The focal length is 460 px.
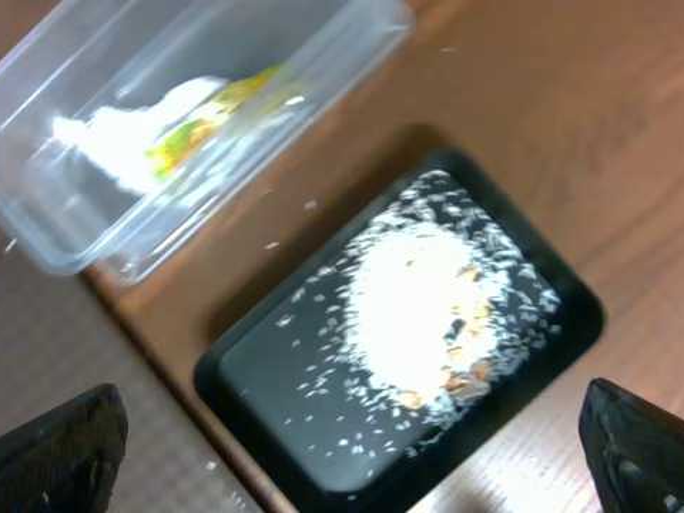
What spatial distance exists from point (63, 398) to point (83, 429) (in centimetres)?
36.4

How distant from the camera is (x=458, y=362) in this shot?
0.373 m

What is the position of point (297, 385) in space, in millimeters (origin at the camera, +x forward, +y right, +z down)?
(380, -37, 106)

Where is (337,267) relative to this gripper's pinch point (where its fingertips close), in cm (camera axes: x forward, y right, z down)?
(28.4, -0.4, -2.6)

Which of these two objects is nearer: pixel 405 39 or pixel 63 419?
pixel 63 419

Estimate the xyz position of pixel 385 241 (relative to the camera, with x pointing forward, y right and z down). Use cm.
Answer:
(37.8, 3.6, -1.2)

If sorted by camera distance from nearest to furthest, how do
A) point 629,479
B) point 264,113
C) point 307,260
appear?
point 629,479 < point 264,113 < point 307,260

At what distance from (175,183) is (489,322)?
25.9 cm

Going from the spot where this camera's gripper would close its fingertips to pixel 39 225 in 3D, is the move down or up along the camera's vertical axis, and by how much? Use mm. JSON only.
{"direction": "up", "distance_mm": 55}

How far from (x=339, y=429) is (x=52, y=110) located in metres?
0.332

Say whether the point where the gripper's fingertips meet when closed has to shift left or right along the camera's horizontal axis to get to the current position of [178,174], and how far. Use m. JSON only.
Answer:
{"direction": "left", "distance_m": 0.104}

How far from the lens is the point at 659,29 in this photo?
1.231 ft

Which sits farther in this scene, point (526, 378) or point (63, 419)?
point (526, 378)

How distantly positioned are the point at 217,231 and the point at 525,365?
0.273 metres

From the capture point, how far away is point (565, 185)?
376mm

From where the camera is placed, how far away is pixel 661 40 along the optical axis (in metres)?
0.375

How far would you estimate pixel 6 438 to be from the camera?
72mm

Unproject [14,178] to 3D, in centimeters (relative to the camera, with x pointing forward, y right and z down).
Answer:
(33.3, -23.7, -5.6)

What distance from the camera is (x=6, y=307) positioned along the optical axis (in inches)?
15.31

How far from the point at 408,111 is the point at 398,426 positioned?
0.847 feet

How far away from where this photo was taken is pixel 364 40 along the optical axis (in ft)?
1.195

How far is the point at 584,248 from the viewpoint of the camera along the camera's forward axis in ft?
1.227

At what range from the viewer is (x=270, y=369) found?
1.250 ft

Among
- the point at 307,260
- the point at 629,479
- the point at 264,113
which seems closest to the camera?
the point at 629,479

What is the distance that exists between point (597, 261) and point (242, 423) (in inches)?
12.47

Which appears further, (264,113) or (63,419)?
(264,113)

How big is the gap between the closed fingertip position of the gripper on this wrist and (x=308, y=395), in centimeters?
29.6
